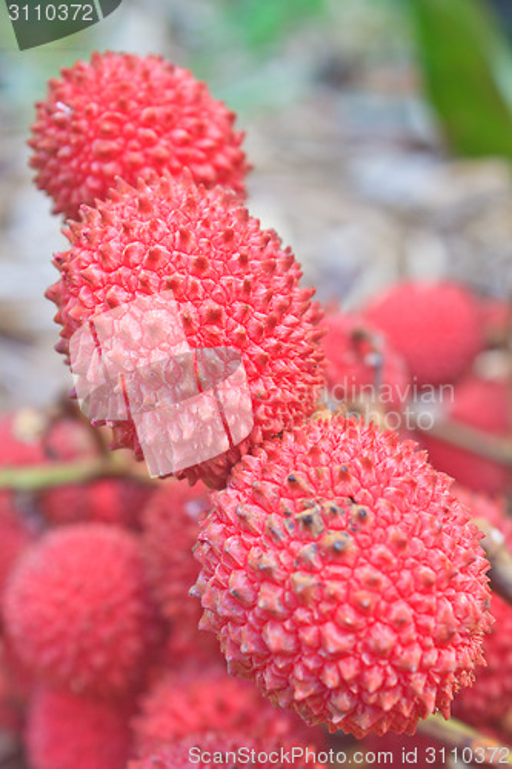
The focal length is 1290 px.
<question>4.9 cm of clearance, enough for the red lychee fruit @ column 346, row 577?</question>
<answer>Yes.</answer>
<question>The red lychee fruit @ column 346, row 577 is how far from the camera? (Unit: centimeters) Number only.</question>
<answer>13.7</answer>
